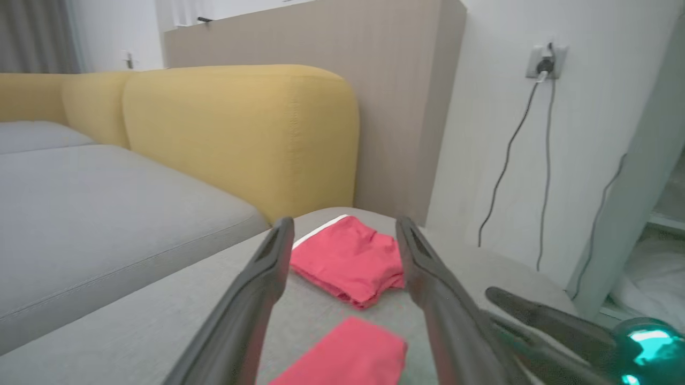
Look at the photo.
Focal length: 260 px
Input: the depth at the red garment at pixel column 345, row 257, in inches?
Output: 13 inches
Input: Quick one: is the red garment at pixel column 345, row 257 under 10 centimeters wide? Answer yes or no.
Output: no
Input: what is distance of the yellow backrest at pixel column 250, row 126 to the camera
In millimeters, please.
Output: 661 millimeters
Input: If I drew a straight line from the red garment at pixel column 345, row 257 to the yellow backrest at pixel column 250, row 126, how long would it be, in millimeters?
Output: 484 millimeters
